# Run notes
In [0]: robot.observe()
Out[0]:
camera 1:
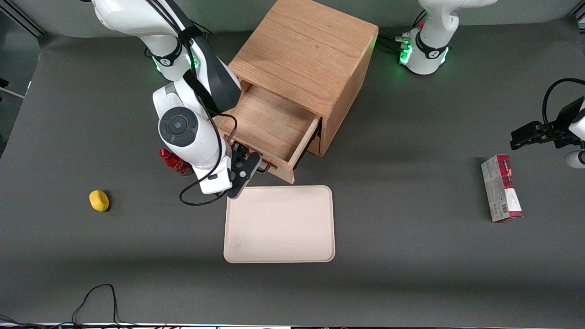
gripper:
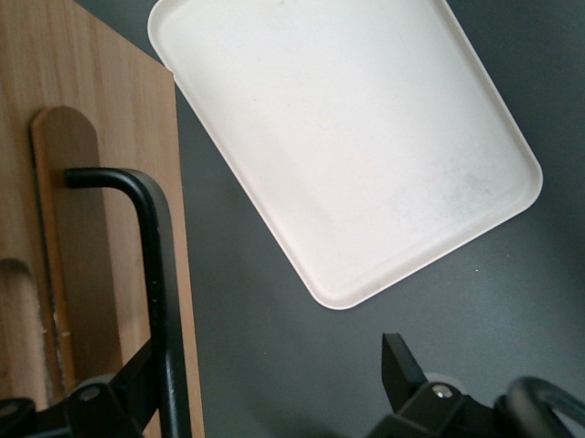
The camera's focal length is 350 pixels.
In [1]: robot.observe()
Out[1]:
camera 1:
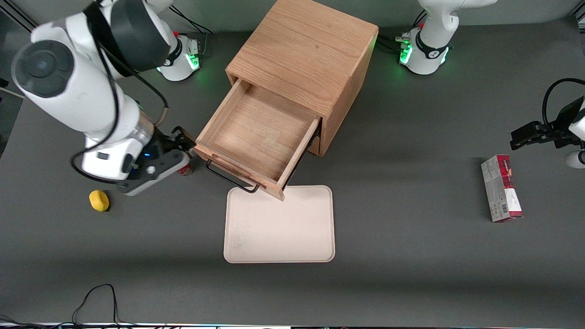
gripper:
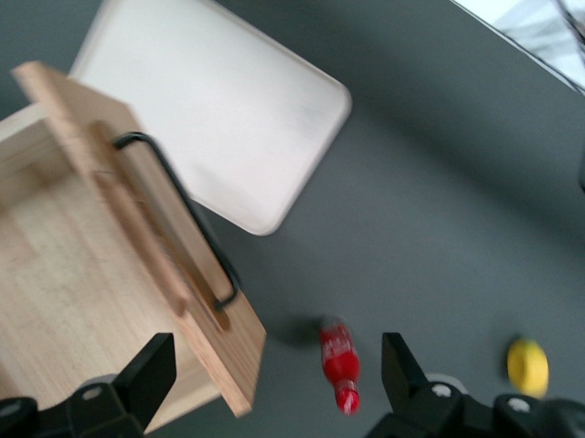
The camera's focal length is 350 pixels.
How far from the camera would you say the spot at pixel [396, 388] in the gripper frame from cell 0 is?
The spot at pixel [396, 388] in the gripper frame from cell 0 lies at roughly 0.115 meters from the camera.
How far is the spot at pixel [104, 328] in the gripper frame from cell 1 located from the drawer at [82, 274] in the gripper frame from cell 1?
The drawer at [82, 274] in the gripper frame from cell 1 lies at a distance from the spot at pixel [104, 328] in the gripper frame from cell 1 of about 0.058 meters.
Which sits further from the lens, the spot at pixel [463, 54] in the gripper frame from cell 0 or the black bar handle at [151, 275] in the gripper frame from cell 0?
In terms of distance to the camera, between the black bar handle at [151, 275] in the gripper frame from cell 0 and the spot at pixel [463, 54] in the gripper frame from cell 0 the larger belongs to the spot at pixel [463, 54] in the gripper frame from cell 0.
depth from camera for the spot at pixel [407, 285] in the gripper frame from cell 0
Looking through the camera, the spot at pixel [407, 285] in the gripper frame from cell 0 is about 0.390 meters away.
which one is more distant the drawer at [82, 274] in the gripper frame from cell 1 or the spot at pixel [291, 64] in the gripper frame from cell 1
Between the spot at pixel [291, 64] in the gripper frame from cell 1 and the drawer at [82, 274] in the gripper frame from cell 1, the one that lies farther from the camera is the spot at pixel [291, 64] in the gripper frame from cell 1.
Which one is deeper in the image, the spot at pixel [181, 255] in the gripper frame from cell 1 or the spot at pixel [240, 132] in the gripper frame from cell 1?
Looking at the spot at pixel [240, 132] in the gripper frame from cell 1 and the spot at pixel [181, 255] in the gripper frame from cell 1, the one further back is the spot at pixel [240, 132] in the gripper frame from cell 1.
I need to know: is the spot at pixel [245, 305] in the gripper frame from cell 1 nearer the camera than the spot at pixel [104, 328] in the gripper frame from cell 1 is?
nope
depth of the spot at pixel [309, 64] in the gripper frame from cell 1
From the lens, the spot at pixel [309, 64] in the gripper frame from cell 1 is about 0.527 meters away.
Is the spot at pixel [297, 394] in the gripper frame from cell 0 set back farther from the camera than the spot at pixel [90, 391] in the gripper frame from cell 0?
yep
